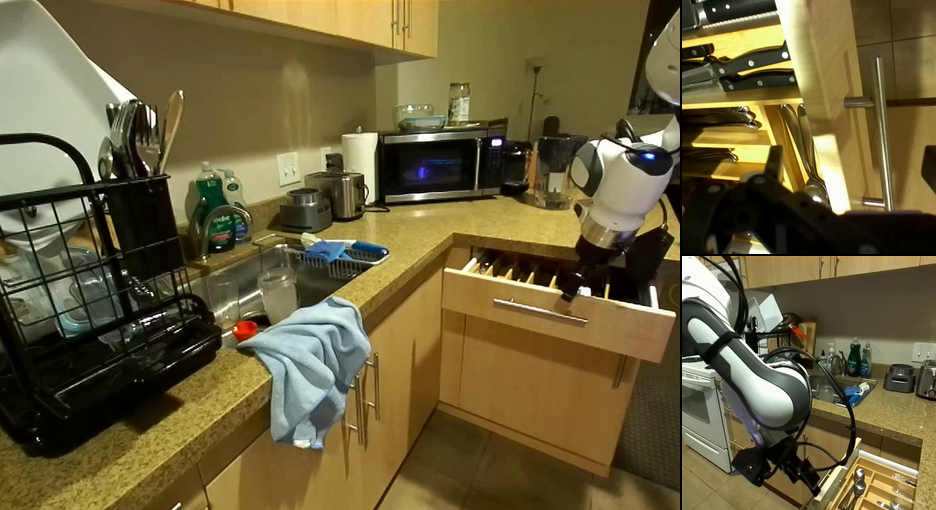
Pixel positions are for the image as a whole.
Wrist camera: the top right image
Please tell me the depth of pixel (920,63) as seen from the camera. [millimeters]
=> 889 mm
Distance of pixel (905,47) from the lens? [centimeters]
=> 87.2 cm
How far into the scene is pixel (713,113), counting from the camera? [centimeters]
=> 34.4 cm
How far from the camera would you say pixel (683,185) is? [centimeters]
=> 41.5 cm
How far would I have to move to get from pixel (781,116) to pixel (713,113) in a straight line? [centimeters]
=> 10.0 cm
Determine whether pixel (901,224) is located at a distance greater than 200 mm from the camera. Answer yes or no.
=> No
